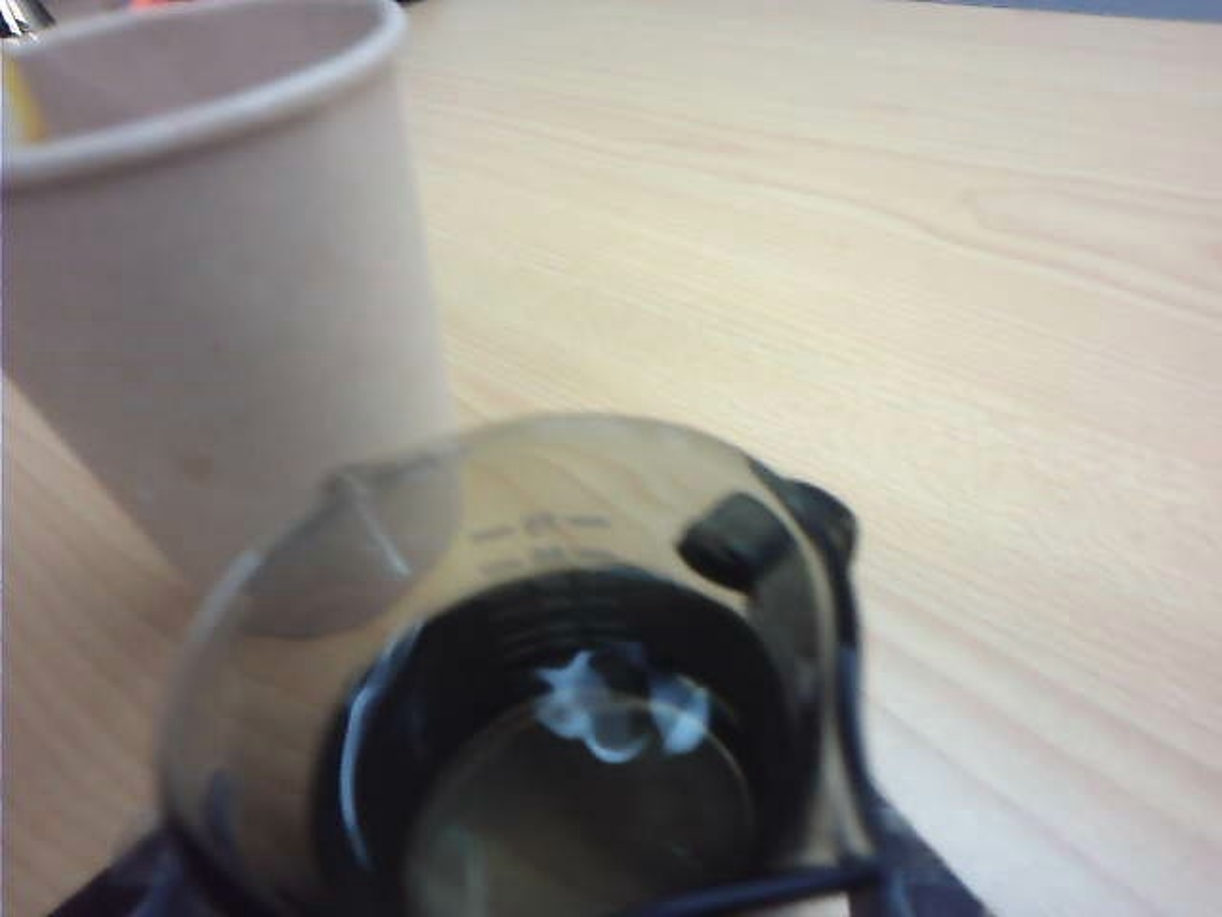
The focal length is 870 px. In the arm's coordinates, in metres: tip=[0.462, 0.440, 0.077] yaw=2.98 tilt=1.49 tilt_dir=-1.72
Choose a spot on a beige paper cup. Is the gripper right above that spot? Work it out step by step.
Beige paper cup: pixel (212, 289)
Spot straight below the gripper: (572, 913)
Error right in the picture ≈ -0.038 m
Error up in the picture ≈ 0.043 m
Picture right, in the arm's axes = (cos(yaw), sin(yaw)) = (cos(2.98), sin(2.98)) = (-0.987, 0.161)
Picture up, in the arm's axes = (-sin(yaw), cos(yaw)) = (-0.161, -0.987)
Move = error right · picture right + error up · picture up = -0.038 · (-0.987, 0.161) + 0.043 · (-0.161, -0.987) = (0.031, -0.049) m
Target = tip + move = (0.462, 0.440) + (0.031, -0.049) = (0.493, 0.391) m
Distance to move = √(0.031² + (-0.049)²) = 0.058 m
Lined up (within 0.02 m)? 0.058 ≥ 0.02, so no
